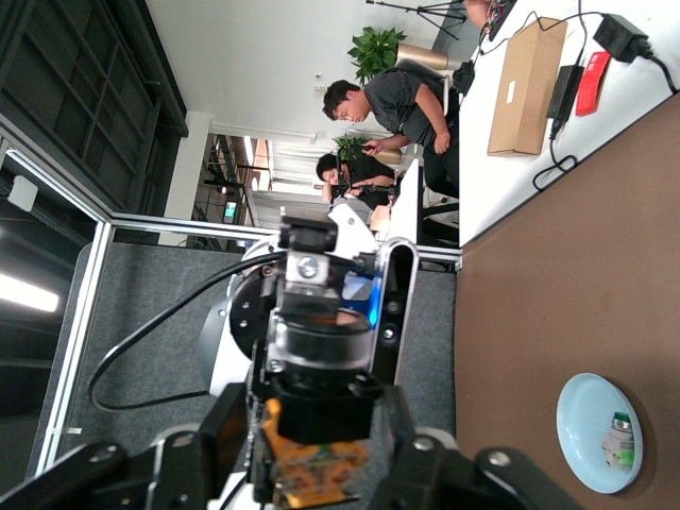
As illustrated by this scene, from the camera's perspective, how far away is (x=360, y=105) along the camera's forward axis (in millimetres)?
2508

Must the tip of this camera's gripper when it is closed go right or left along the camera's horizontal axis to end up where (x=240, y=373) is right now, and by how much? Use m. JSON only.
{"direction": "left", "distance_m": 0.078}

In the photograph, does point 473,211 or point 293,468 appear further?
point 473,211

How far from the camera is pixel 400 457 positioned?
0.358 ft

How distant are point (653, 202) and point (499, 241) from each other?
0.50 m

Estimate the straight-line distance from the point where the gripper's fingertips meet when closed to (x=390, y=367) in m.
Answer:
0.14

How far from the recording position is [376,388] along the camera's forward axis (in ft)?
0.47

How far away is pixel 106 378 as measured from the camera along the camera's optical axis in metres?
1.27

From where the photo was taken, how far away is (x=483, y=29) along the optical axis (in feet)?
4.59

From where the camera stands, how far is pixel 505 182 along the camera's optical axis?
1.12m

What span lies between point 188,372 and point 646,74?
1.35 metres

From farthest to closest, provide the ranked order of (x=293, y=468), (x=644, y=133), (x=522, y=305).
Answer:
(x=522, y=305), (x=644, y=133), (x=293, y=468)

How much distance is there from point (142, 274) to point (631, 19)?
55.96 inches

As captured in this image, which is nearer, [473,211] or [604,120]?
[604,120]

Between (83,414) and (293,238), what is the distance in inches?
54.94

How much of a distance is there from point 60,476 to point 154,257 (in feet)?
4.58

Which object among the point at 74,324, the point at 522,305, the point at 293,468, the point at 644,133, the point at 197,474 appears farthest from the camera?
the point at 74,324

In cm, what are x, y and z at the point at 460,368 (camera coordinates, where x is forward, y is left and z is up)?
(130.4, -37.5, -35.4)

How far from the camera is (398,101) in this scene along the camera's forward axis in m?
2.34

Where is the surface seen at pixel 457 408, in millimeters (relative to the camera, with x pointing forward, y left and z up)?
(1287, -361, -477)

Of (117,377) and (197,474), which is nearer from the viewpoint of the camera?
(197,474)

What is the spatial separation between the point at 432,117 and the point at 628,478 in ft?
6.42

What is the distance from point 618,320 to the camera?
0.68m

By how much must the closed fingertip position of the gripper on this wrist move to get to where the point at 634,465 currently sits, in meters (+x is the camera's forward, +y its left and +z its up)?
(0.426, -0.433, -0.243)

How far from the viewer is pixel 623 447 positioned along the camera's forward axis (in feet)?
2.00

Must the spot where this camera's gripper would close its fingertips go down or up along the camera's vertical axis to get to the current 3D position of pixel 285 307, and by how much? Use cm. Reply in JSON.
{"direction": "up", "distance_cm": 4.1}

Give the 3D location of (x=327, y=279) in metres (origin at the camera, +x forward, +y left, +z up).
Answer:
(0.170, 0.006, -0.010)
